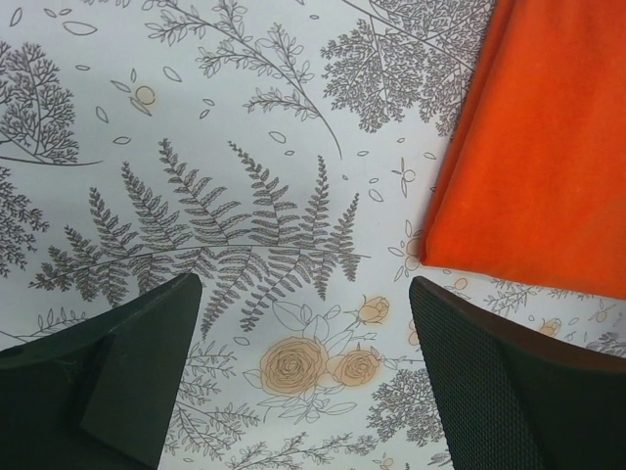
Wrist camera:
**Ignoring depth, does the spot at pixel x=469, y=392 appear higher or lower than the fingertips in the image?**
lower

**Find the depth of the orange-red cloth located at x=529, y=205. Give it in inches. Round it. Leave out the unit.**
8

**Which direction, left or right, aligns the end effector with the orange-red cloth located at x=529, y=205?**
right

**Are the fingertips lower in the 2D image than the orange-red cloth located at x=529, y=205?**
yes

